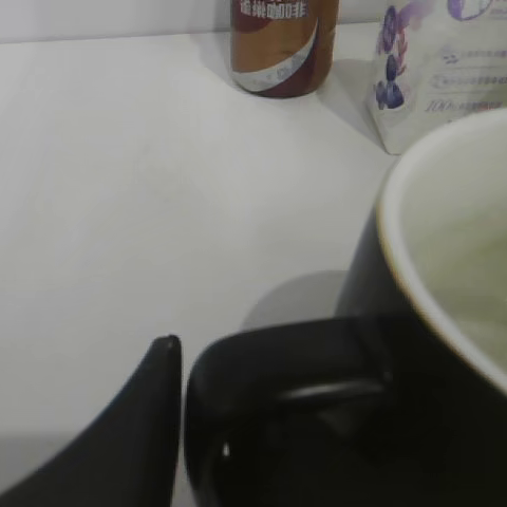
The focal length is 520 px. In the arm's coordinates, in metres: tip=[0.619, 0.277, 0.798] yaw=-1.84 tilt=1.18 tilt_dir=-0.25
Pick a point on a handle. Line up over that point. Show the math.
Handle: at (261, 385)
Spot straight below the gripper: (203, 441)
Gap right in the picture: about 0.010 m
Gap up in the picture: about -0.024 m (as if seen from straight overhead; perspective puts the point's pixel above the landing spot)
Picture right, in the arm's axes = (cos(yaw), sin(yaw)) = (cos(-1.84), sin(-1.84)) = (-0.266, -0.964)
Picture up, in the arm's axes = (-sin(yaw), cos(yaw)) = (0.964, -0.266)
Move = gap right * picture right + gap up * picture up = 0.010 * (-0.266, -0.964) + (-0.024) * (0.964, -0.266) = (-0.026, -0.003) m
Target = tip + move = (0.619, 0.277) + (-0.026, -0.003) = (0.593, 0.274) m
Distance to move = sqrt((-0.026)^2 + (-0.003)^2) = 0.026 m
Already lined up (within 0.02 m)? 0.026 >= 0.02, so no
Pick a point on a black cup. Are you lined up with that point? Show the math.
Black cup: at (294, 388)
Spot straight below the gripper: (203, 441)
Gap right in the picture: about 0.014 m
Gap up in the picture: about -0.026 m (as if seen from straight overhead; perspective puts the point's pixel above the landing spot)
Picture right, in the arm's axes = (cos(yaw), sin(yaw)) = (cos(-1.84), sin(-1.84)) = (-0.266, -0.964)
Picture up, in the arm's axes = (-sin(yaw), cos(yaw)) = (0.964, -0.266)
Move = gap right * picture right + gap up * picture up = 0.014 * (-0.266, -0.964) + (-0.026) * (0.964, -0.266) = (-0.029, -0.007) m
Target = tip + move = (0.619, 0.277) + (-0.029, -0.007) = (0.590, 0.270) m
Distance to move = sqrt((-0.029)^2 + (-0.007)^2) = 0.030 m
Lined up (within 0.02 m)? 0.030 >= 0.02, so no
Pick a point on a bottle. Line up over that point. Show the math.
Bottle: at (282, 37)
Spot straight below the gripper: (203, 441)
Gap right in the picture: about 0.041 m
Gap up in the picture: about 0.191 m
Picture right, in the arm's axes = (cos(yaw), sin(yaw)) = (cos(-1.84), sin(-1.84)) = (-0.266, -0.964)
Picture up, in the arm's axes = (-sin(yaw), cos(yaw)) = (0.964, -0.266)
Move = gap right * picture right + gap up * picture up = 0.041 * (-0.266, -0.964) + 0.191 * (0.964, -0.266) = (0.173, -0.090) m
Target = tip + move = (0.619, 0.277) + (0.173, -0.090) = (0.792, 0.187) m
Distance to move = sqrt(0.173^2 + (-0.090)^2) = 0.195 m
Already lined up (within 0.02 m)? 0.195 >= 0.02, so no
